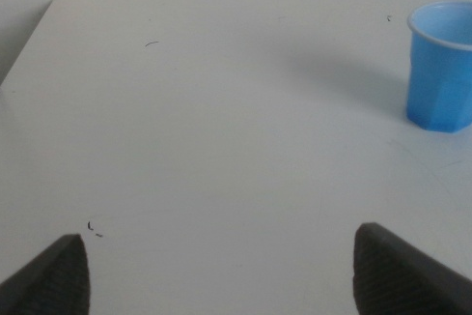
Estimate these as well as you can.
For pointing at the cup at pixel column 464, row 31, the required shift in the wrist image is up.
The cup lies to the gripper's right.
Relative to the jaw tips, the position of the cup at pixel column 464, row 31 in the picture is higher.
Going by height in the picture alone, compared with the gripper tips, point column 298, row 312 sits lower.
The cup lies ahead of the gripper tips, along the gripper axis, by 23.2 cm.
